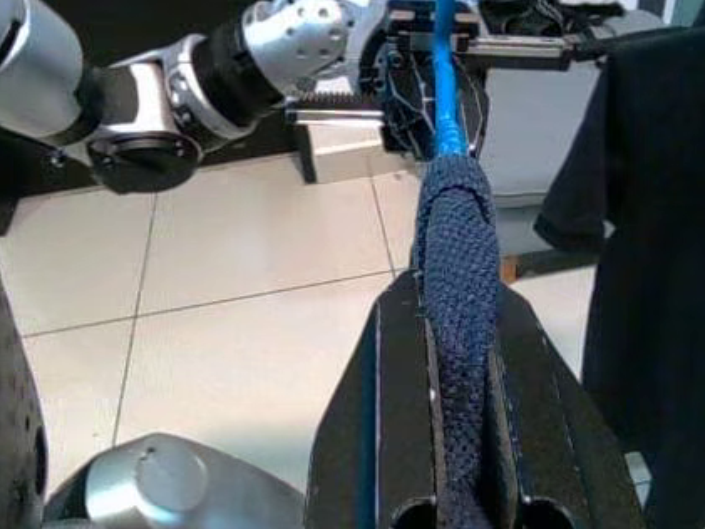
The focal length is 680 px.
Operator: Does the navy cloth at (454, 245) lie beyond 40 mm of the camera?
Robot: yes
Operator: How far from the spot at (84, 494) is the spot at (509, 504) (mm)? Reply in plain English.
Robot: A straight line from the spot at (509, 504) to the spot at (84, 494) would be 457 mm long.
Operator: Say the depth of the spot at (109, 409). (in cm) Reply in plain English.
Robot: The z-distance from the camera to the spot at (109, 409) is 127.2 cm.
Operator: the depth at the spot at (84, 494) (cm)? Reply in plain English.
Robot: The camera sees the spot at (84, 494) at a depth of 46.5 cm.
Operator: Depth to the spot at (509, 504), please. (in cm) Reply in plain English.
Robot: The distance from the camera to the spot at (509, 504) is 6.9 cm.
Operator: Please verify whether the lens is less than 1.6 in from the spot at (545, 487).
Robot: no
